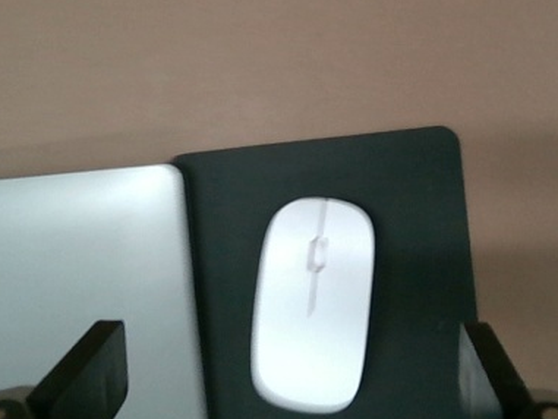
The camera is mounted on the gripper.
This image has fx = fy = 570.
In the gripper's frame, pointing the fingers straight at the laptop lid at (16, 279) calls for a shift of 164 mm to the left and 30 mm down.
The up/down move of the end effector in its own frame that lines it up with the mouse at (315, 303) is 37 mm down.
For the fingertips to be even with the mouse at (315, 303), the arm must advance 133 mm.
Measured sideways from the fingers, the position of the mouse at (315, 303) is 3 mm to the right.
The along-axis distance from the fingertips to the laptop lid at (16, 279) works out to 149 mm.
